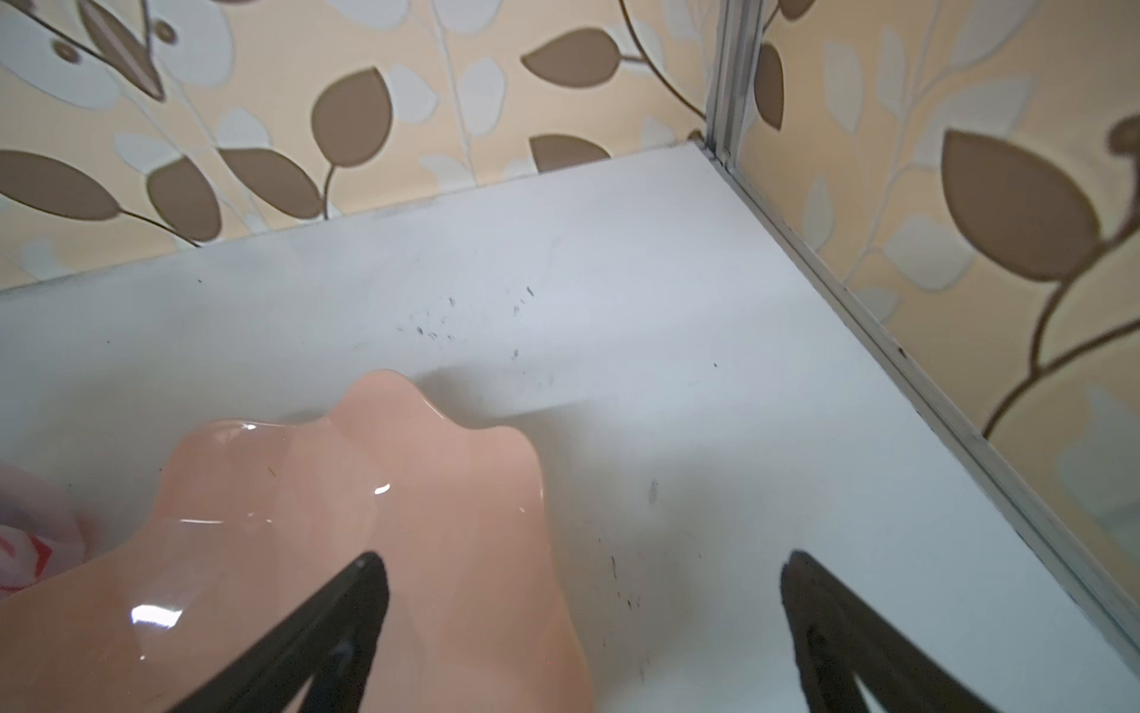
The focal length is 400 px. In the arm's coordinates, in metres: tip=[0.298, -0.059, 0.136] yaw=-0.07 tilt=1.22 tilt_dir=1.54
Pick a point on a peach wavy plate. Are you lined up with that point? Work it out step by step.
Peach wavy plate: pixel (369, 494)
Going straight down, the gripper lands at: (609, 665)
Error right in the image ≈ -0.144 m
Error up in the image ≈ 0.080 m
Image right, in the arm's axes = (cos(yaw), sin(yaw)) = (cos(-0.07), sin(-0.07)) = (0.998, -0.070)
Image up, in the arm's axes = (-sin(yaw), cos(yaw)) = (0.070, 0.998)
Move = error right × image right + error up × image up = -0.144 × (0.998, -0.070) + 0.080 × (0.070, 0.998) = (-0.138, 0.090) m
New position = tip + move = (0.298, -0.059) + (-0.138, 0.090) = (0.160, 0.031) m
Distance to move = √((-0.138)² + 0.090²) = 0.165 m
Lined up (within 0.02 m)? 0.165 ≥ 0.02, so no
